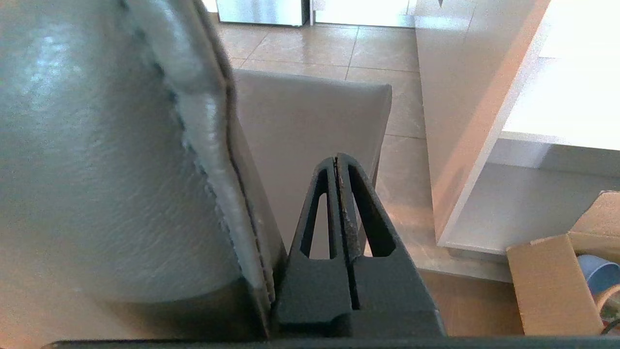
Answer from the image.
what is the distance from camera to the surface at (329, 34) minus the distance to the surface at (597, 83)
Answer in a sentence. -> The range offset of the surface at (329, 34) beyond the surface at (597, 83) is 145.9 cm.
what is the distance from camera to the surface at (418, 120) minus the distance to the cardboard box at pixel (552, 286)
Answer in a sentence. -> The range offset of the surface at (418, 120) beyond the cardboard box at pixel (552, 286) is 73.4 cm.
what is the distance from camera to the surface at (321, 37) minus the distance to the surface at (529, 255)
Answer in a sentence. -> The range offset of the surface at (321, 37) beyond the surface at (529, 255) is 135.4 cm.
what is the distance from camera to the surface at (364, 39) minus the distance to the surface at (538, 273)
Answer in a sentence. -> The range offset of the surface at (364, 39) beyond the surface at (538, 273) is 136.3 cm.
What's the 3D distance the surface at (529, 255) to the surface at (418, 120)? Answer in a sentence. -> Measured in 3D, the distance from the surface at (529, 255) to the surface at (418, 120) is 78.0 cm.
What's the length of the vector from the cardboard box at pixel (552, 286) to the surface at (364, 39)? Answer in a sentence. -> Measured point to point, the cardboard box at pixel (552, 286) and the surface at (364, 39) are 179.7 cm apart.
